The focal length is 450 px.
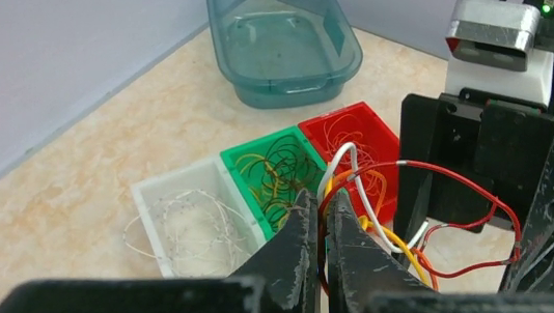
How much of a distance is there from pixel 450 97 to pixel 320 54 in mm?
666

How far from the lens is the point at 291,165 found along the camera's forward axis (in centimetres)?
63.5

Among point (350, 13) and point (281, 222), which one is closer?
point (281, 222)

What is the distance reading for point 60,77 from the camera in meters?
0.751

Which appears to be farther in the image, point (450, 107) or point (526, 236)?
point (450, 107)

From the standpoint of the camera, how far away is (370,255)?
90 millimetres

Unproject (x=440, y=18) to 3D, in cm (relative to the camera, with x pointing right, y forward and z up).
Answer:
(34.8, 91.3, 29.5)

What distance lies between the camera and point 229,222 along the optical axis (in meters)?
0.627

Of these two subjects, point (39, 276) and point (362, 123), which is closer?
point (39, 276)

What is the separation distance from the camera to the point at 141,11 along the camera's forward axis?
831mm

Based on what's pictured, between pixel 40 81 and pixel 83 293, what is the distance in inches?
30.92

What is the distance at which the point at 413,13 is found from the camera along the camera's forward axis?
0.944 m

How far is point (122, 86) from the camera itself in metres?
0.836

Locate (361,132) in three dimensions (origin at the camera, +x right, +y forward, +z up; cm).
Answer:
(13.1, 68.1, 3.8)

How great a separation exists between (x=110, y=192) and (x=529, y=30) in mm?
610

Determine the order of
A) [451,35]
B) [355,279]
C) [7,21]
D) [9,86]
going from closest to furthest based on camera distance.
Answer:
[355,279], [451,35], [7,21], [9,86]

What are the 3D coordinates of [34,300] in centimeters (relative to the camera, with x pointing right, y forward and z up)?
(-1.8, 3.5, -1.1)

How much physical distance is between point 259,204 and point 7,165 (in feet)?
1.311

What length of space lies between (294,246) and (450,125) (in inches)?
7.84

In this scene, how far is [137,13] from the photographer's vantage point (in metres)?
0.825

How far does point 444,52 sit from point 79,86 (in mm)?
727

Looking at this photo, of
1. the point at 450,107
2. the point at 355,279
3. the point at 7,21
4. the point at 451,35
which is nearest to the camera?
the point at 355,279

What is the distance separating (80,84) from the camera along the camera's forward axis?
79.1cm
